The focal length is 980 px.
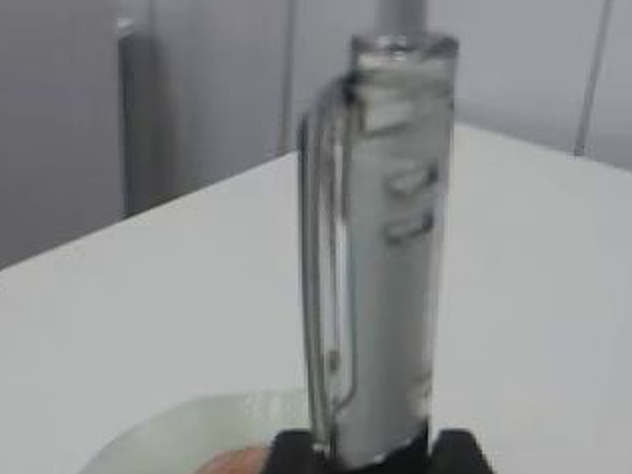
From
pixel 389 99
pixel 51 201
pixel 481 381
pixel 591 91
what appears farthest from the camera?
pixel 51 201

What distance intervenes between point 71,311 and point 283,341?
17.1cm

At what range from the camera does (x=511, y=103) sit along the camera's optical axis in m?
1.172

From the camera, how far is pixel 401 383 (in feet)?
0.345

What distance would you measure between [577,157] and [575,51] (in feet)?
0.394

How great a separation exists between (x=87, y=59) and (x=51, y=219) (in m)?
0.245

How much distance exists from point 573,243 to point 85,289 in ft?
1.435

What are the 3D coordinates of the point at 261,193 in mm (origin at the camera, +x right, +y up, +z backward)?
(-55, 44, -990)

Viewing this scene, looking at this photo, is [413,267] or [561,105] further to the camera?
[561,105]

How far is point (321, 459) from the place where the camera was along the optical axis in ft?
0.354

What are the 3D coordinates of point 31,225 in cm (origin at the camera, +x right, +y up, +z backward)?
(-41.6, 1.7, -147.2)

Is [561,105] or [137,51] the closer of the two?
[561,105]

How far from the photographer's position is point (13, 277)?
2.710ft

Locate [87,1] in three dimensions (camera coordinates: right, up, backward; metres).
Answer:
(-0.319, 0.330, -1.408)

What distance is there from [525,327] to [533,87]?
465 mm

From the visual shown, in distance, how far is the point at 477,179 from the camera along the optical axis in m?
1.036

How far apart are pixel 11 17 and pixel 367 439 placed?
132.4cm

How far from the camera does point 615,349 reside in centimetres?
73.7

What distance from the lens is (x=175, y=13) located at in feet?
5.140

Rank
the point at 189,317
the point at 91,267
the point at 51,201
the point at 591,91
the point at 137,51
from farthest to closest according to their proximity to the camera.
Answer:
the point at 137,51 > the point at 51,201 > the point at 591,91 > the point at 91,267 > the point at 189,317

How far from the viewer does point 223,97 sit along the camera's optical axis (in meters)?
1.515

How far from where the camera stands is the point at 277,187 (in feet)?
3.283

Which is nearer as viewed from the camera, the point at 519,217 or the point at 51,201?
the point at 519,217
